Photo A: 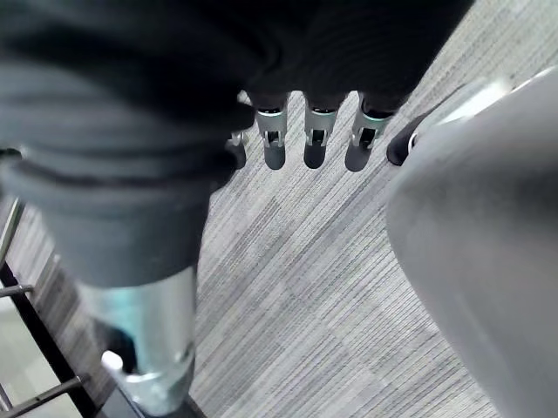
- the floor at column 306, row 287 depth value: 62.9 centimeters.
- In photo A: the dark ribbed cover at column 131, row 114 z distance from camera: 4.7 centimeters.
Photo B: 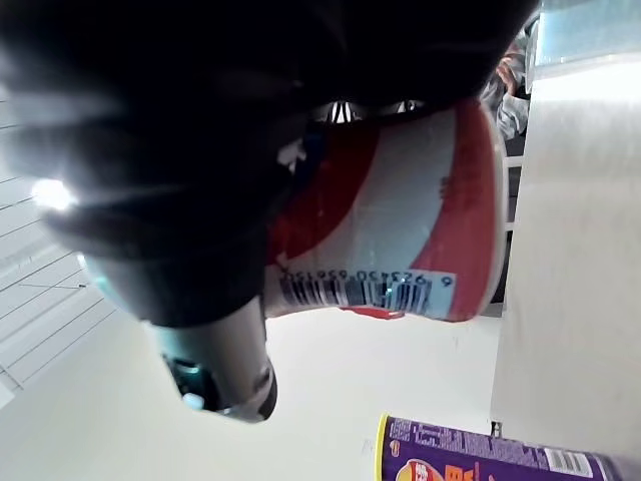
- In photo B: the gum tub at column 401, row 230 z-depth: 7.9 centimeters.
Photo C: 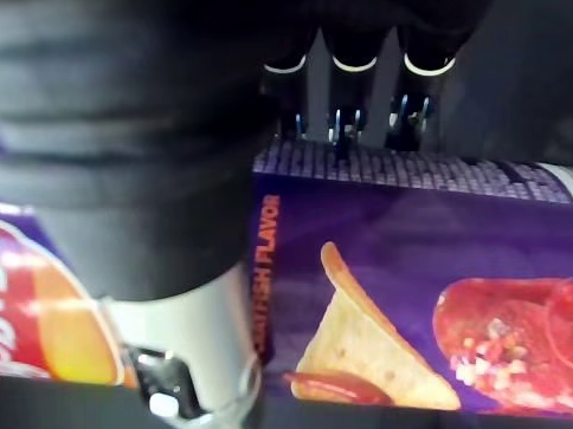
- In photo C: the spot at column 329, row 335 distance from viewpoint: 8.7 centimeters.
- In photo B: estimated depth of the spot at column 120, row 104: 4.5 centimeters.
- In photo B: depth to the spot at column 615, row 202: 22.8 centimeters.
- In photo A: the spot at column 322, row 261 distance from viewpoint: 61.2 centimeters.
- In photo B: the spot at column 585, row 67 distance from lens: 27.0 centimeters.
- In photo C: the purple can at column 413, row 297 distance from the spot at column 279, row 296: 3.2 centimeters.
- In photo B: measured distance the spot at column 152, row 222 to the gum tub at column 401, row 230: 5.7 centimeters.
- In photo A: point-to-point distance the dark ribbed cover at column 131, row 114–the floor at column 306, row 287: 62.0 centimeters.
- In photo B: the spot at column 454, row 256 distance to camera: 7.9 centimeters.
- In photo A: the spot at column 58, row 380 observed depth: 96.4 centimeters.
